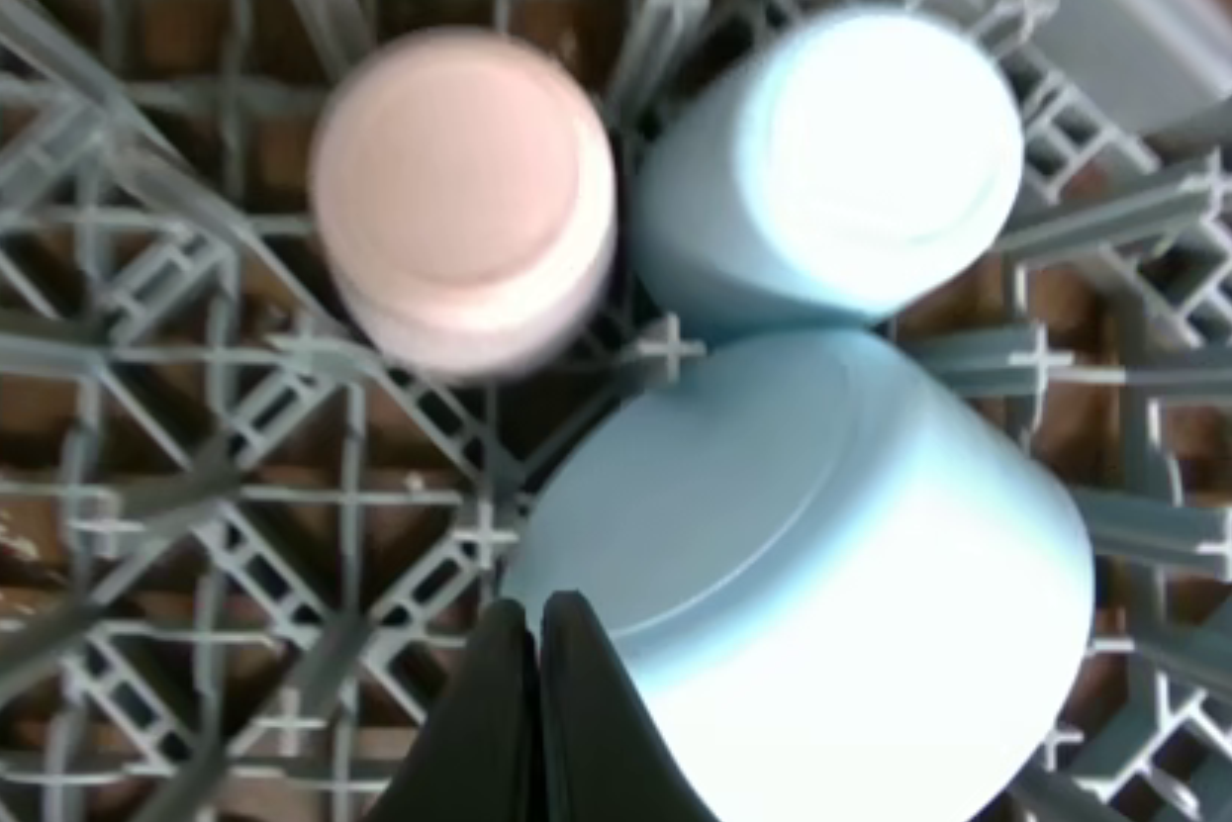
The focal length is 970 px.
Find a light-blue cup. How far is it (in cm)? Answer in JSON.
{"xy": [817, 547], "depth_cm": 15.2}
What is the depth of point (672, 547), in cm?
17.3
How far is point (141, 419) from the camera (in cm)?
26.9
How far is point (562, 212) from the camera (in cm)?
18.1
